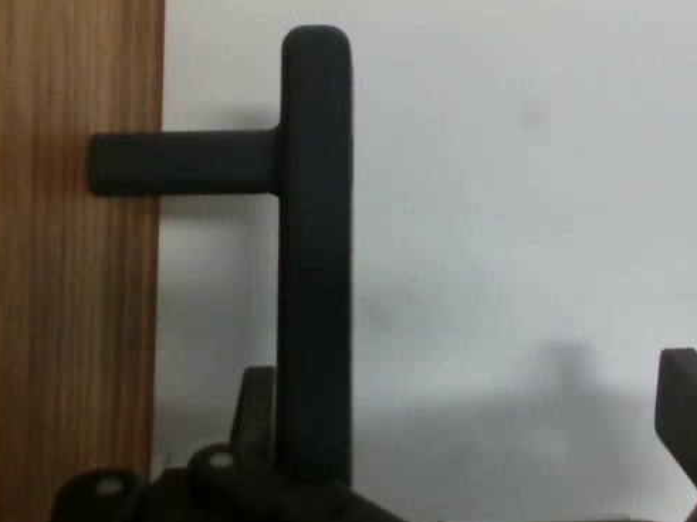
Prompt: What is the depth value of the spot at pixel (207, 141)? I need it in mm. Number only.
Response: 172

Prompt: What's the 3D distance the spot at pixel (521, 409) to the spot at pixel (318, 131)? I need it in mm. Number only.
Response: 92

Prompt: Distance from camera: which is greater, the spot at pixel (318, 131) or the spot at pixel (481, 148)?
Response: spot at pixel (481, 148)

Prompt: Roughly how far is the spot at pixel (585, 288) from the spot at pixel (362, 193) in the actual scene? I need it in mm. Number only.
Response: 60

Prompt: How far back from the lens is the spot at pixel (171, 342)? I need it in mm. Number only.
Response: 209

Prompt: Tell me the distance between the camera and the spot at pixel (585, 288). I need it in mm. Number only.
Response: 213

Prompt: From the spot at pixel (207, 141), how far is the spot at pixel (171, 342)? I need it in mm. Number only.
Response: 60

